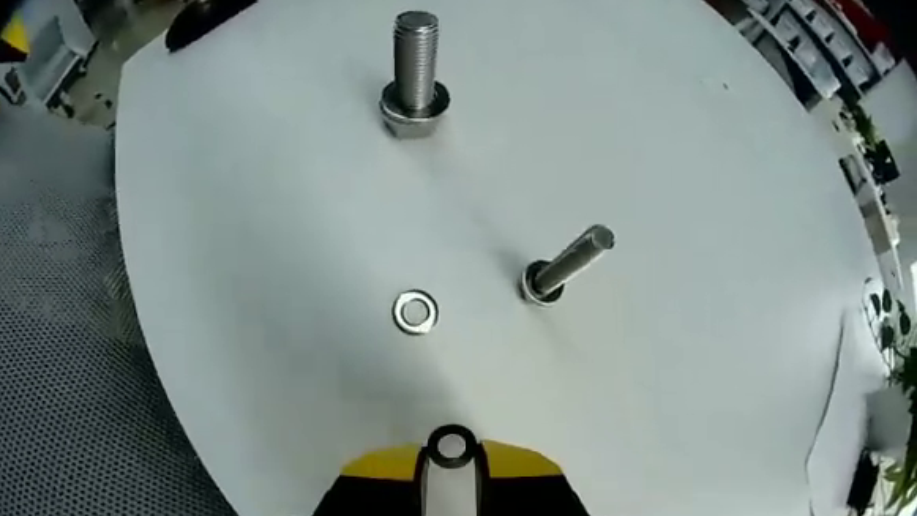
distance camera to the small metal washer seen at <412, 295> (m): 0.14
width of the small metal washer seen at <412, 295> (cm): 2
